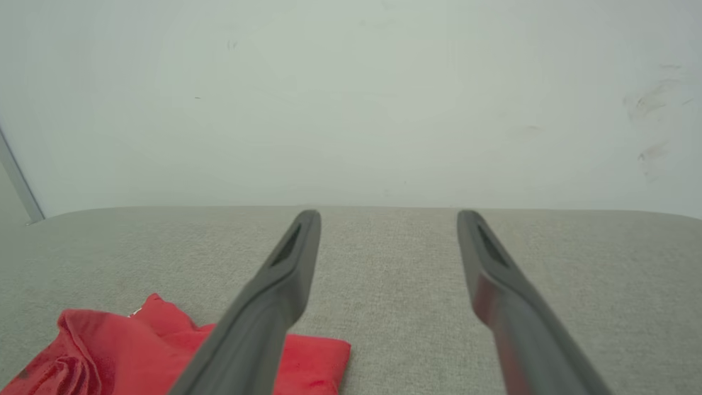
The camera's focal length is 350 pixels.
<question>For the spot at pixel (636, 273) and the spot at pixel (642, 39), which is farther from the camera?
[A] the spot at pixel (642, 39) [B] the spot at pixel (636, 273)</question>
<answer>A</answer>
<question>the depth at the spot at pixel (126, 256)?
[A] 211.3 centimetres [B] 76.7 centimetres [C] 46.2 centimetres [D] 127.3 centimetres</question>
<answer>C</answer>
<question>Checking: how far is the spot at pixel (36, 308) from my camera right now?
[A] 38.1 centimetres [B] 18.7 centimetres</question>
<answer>A</answer>
